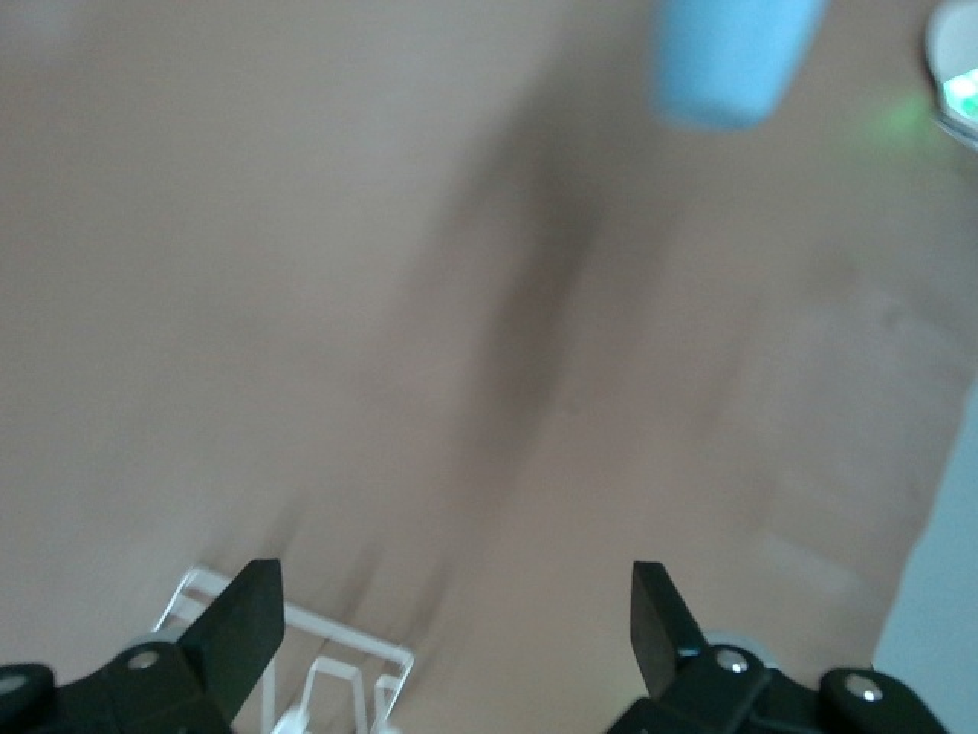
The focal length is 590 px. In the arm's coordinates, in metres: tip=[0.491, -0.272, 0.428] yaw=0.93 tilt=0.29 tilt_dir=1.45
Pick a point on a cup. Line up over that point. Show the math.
Cup: at (735, 54)
Going straight down, the gripper lands at: (376, 461)
Gap right in the image ≈ 0.163 m
Gap up in the image ≈ 0.229 m
Image right, in the arm's axes = (cos(yaw), sin(yaw)) = (cos(0.93), sin(0.93)) = (0.598, 0.802)
Image up, in the arm's axes = (-sin(yaw), cos(yaw)) = (-0.802, 0.598)
Move = gap right * image right + gap up * image up = 0.163 * (0.598, 0.802) + 0.229 * (-0.802, 0.598) = (-0.086, 0.268) m
Target = tip + move = (0.491, -0.272) + (-0.086, 0.268) = (0.405, -0.004) m
Length of the move = sqrt((-0.086)^2 + 0.268^2) = 0.281 m
Lined up before moving (within 0.02 m)? 0.281 >= 0.02, so no
